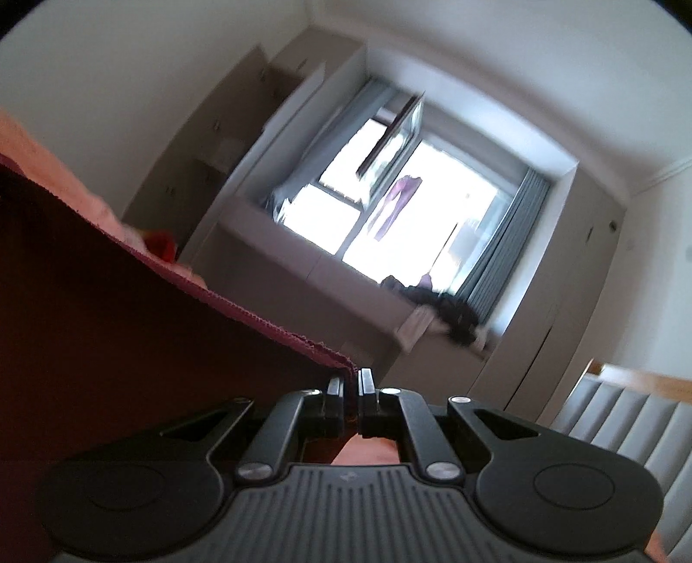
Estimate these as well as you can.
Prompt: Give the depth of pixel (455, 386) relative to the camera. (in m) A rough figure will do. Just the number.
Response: 1.7

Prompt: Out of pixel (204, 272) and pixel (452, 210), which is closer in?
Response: pixel (204, 272)

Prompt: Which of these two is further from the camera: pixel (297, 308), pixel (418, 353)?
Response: pixel (297, 308)

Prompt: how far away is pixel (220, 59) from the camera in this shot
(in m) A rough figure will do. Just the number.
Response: 1.5

